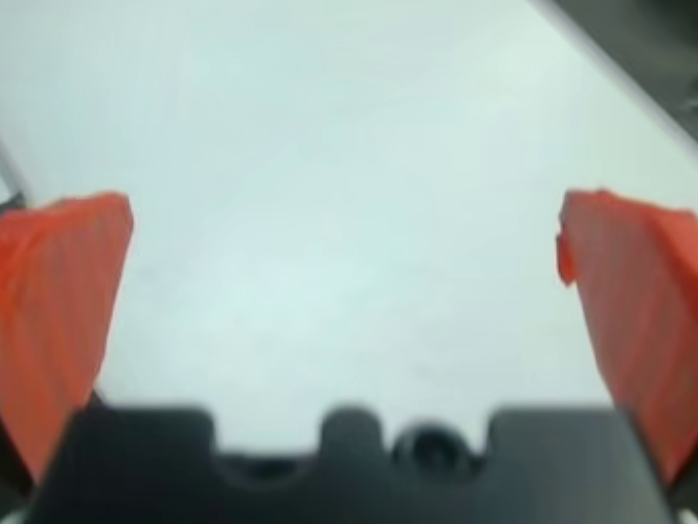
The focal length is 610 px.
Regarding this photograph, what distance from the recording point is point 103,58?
0.32 metres

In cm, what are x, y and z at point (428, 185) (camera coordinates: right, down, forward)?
(4.8, -4.6, 37.2)

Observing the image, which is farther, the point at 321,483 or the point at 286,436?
the point at 286,436

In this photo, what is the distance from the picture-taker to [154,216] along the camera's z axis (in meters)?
0.27

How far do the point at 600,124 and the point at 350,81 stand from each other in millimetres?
254

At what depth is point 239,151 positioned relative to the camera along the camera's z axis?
31.7cm

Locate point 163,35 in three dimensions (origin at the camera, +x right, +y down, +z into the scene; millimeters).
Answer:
(-106, -128, 348)

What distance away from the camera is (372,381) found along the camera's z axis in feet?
0.87

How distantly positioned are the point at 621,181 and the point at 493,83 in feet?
0.42

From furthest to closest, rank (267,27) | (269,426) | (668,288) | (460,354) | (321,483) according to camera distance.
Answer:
1. (267,27)
2. (460,354)
3. (269,426)
4. (668,288)
5. (321,483)

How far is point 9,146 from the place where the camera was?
258 mm

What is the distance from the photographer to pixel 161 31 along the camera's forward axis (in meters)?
0.35

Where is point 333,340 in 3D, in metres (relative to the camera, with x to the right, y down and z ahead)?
(-0.007, 0.034, 0.270)

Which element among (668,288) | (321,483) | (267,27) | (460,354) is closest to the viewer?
(321,483)

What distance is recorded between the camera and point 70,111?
28.4 cm

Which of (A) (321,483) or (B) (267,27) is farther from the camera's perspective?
(B) (267,27)

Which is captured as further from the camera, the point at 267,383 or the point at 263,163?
the point at 263,163

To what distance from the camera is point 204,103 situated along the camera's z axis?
32.7 centimetres

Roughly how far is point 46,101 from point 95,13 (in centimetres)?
8.3

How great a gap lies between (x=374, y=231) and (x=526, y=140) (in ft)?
0.64

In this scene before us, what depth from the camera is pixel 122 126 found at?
11.52 inches

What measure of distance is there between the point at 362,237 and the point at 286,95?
10.8 cm

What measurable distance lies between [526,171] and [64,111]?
29.8 centimetres
